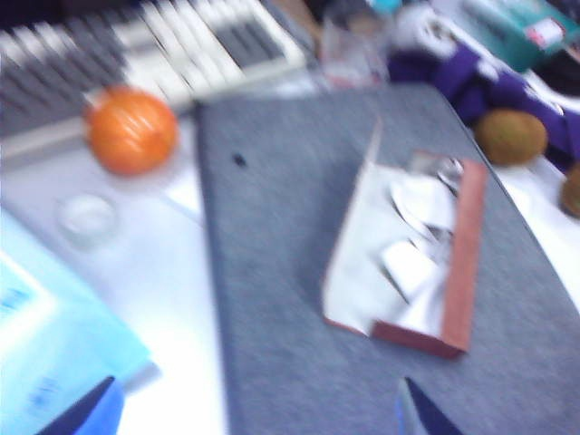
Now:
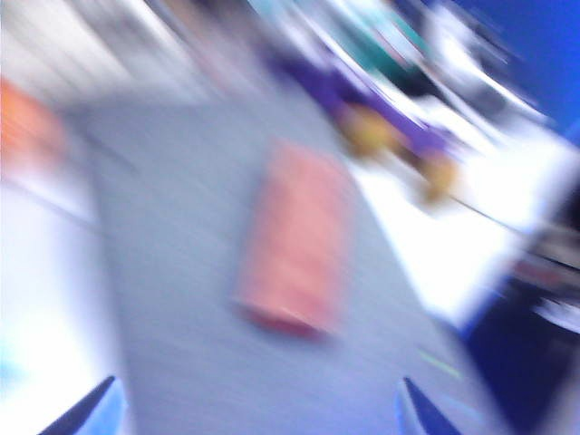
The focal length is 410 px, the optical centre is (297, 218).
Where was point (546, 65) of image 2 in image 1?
out of view
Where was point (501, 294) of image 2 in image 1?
out of view
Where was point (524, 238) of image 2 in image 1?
out of view
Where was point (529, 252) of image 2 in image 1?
out of view
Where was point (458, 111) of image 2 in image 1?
out of view
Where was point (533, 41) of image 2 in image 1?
out of view
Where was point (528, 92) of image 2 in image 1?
out of view
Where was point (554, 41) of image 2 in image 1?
out of view
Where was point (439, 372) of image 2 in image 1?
out of view
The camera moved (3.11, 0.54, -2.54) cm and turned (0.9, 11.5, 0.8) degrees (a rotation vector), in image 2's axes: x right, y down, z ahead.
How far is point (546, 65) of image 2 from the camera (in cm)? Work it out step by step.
Same point in image 1: out of view, so can't triangulate
Depth ≈ 60.2 cm
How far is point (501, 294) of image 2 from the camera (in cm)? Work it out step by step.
Same point in image 1: out of view, so can't triangulate
Depth ≈ 44.0 cm
